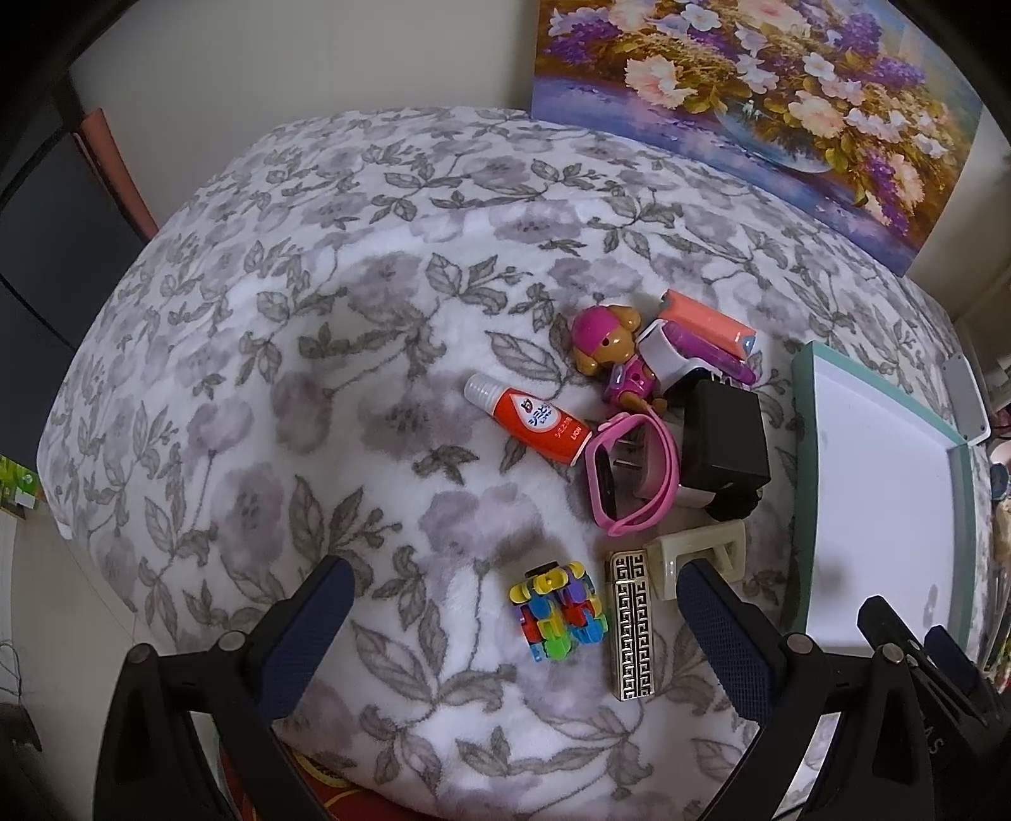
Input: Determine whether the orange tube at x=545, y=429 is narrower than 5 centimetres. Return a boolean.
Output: True
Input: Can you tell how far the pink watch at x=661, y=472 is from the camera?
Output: Estimated at 18.0 centimetres.
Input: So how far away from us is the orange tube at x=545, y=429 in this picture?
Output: 20.2 centimetres or so.
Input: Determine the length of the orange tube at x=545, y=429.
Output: My estimate is 7.5 centimetres.
